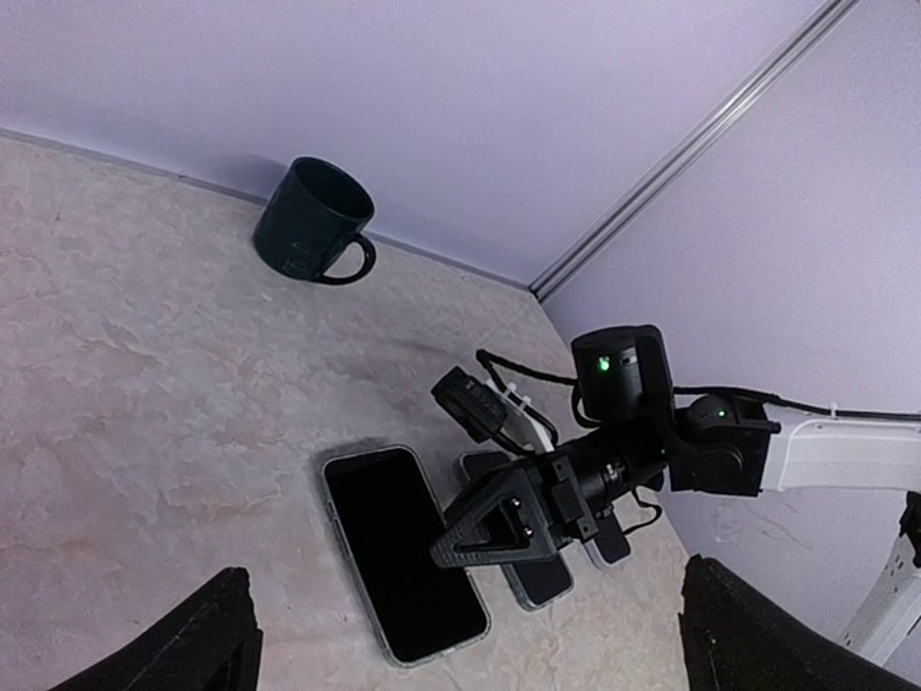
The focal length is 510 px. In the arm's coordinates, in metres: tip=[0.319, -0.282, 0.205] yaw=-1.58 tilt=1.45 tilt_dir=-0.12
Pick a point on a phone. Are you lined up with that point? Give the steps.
Phone: at (426, 611)
Spot straight below the gripper: below the picture
Error right in the picture: about 0.124 m
Error up in the picture: about 0.099 m
Picture right, in the arm's axes = (cos(yaw), sin(yaw)) = (cos(-1.58), sin(-1.58)) = (-0.009, -1.000)
Picture up, in the arm's axes = (-sin(yaw), cos(yaw)) = (1.000, -0.009)
Move = error right * picture right + error up * picture up = 0.124 * (-0.009, -1.000) + 0.099 * (1.000, -0.009) = (0.098, -0.125) m
Goal = tip + move = (0.319, -0.282) + (0.098, -0.125) = (0.417, -0.407) m
Length of the move = sqrt(0.098^2 + (-0.125)^2) = 0.159 m
Lined up (within 0.02 m)? 0.159 >= 0.02, so no
